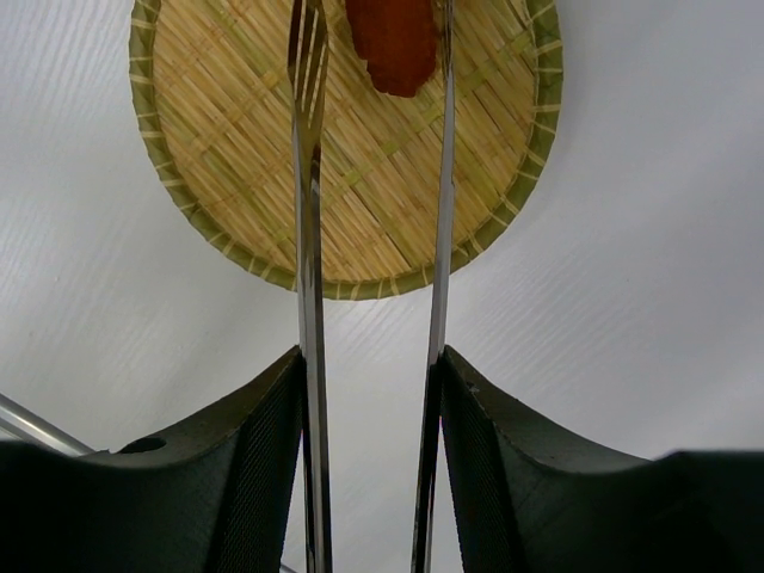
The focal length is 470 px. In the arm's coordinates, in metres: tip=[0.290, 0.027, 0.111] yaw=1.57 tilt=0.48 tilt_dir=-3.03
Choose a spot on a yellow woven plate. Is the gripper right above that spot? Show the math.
Yellow woven plate: pixel (227, 179)
Spot straight below the gripper: (381, 264)
Gap right in the picture: about -0.073 m
Gap up in the picture: about 0.040 m
Picture right, in the arm's axes = (cos(yaw), sin(yaw)) = (cos(1.57), sin(1.57)) = (0.001, 1.000)
Picture up, in the arm's axes = (-sin(yaw), cos(yaw)) = (-1.000, 0.001)
Move = gap right * picture right + gap up * picture up = -0.073 * (0.001, 1.000) + 0.040 * (-1.000, 0.001) = (-0.040, -0.073) m
Target = tip + move = (0.290, 0.027) + (-0.040, -0.073) = (0.250, -0.046) m
Distance to move = sqrt((-0.040)^2 + (-0.073)^2) = 0.083 m
Lined up (within 0.02 m)? 0.083 >= 0.02, so no
